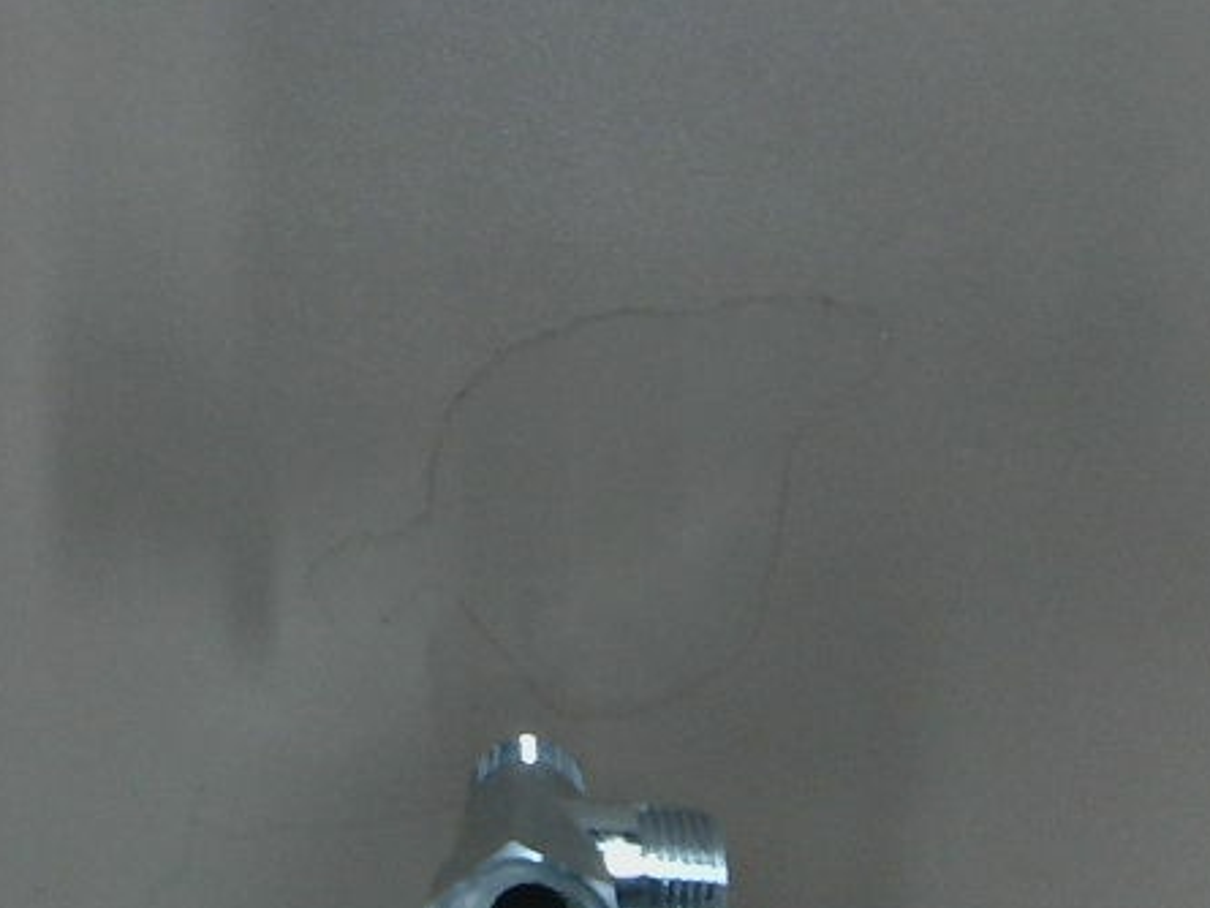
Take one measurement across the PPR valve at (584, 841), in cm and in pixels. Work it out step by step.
Real size ≈ 3.9 cm
Endpoints: (458, 841), (721, 841)
Size in the image = 721 - 458 = 263 px
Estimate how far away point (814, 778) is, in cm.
21.7
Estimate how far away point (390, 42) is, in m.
0.224
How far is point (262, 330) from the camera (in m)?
0.223
